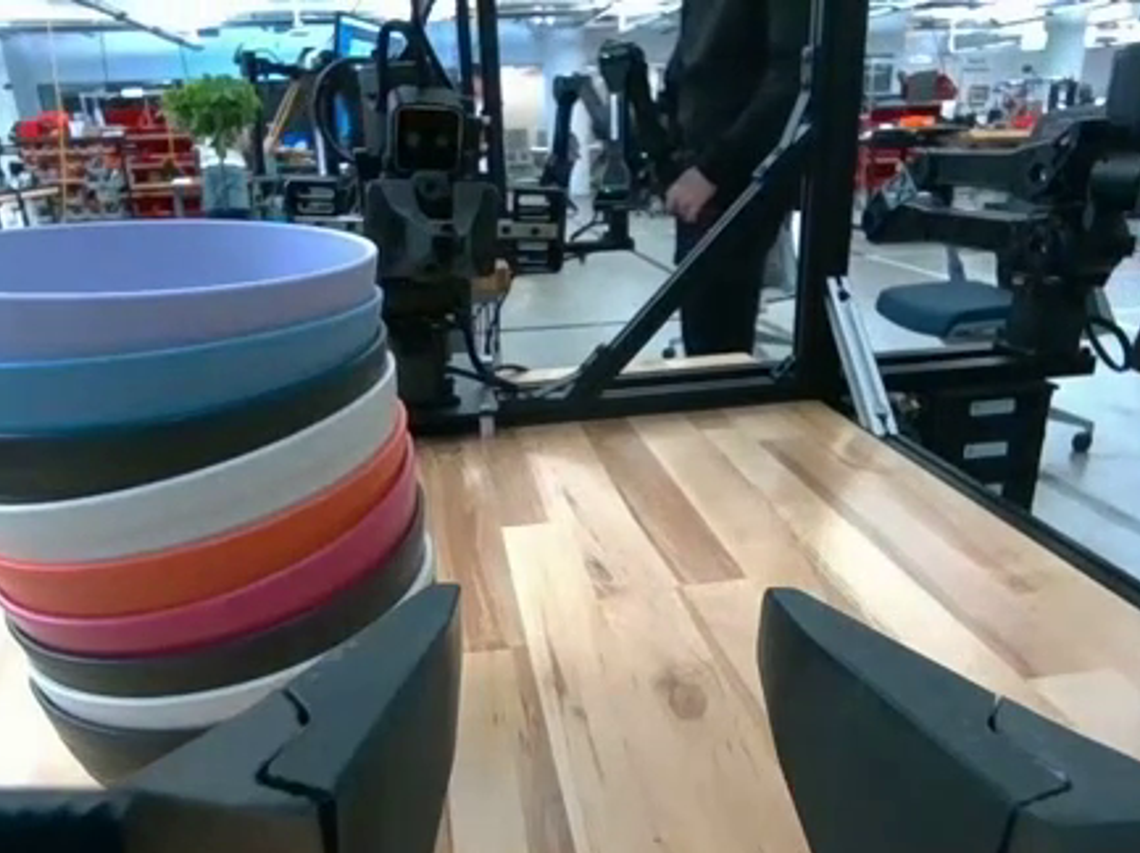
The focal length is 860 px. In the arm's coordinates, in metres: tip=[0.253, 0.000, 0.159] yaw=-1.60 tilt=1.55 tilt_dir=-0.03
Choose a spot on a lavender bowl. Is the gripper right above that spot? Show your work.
Lavender bowl: pixel (217, 298)
Where the gripper would land: below the picture
Gap right in the picture ≈ -0.097 m
Gap up in the picture ≈ 0.129 m
Picture right, in the arm's axes = (cos(yaw), sin(yaw)) = (cos(-1.60), sin(-1.60)) = (-0.029, -1.000)
Picture up, in the arm's axes = (-sin(yaw), cos(yaw)) = (1.000, -0.029)
Move = gap right · picture right + gap up · picture up = -0.097 · (-0.029, -1.000) + 0.129 · (1.000, -0.029) = (0.132, 0.093) m
New position = tip + move = (0.253, 0.000) + (0.132, 0.093) = (0.385, 0.093) m
Distance to move = √(0.132² + 0.093²) = 0.161 m
Lined up (within 0.02 m)? 0.161 ≥ 0.02, so no
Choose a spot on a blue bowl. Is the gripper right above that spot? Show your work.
Blue bowl: pixel (148, 385)
Where the gripper would land: below the picture
Gap right in the picture ≈ -0.113 m
Gap up in the picture ≈ 0.117 m
Picture right, in the arm's axes = (cos(yaw), sin(yaw)) = (cos(-1.60), sin(-1.60)) = (-0.029, -1.000)
Picture up, in the arm's axes = (-sin(yaw), cos(yaw)) = (1.000, -0.029)
Move = gap right · picture right + gap up · picture up = -0.113 · (-0.029, -1.000) + 0.117 · (1.000, -0.029) = (0.120, 0.110) m
New position = tip + move = (0.253, 0.000) + (0.120, 0.110) = (0.373, 0.110) m
Distance to move = √(0.120² + 0.110²) = 0.163 m
Lined up (within 0.02 m)? 0.163 ≥ 0.02, so no
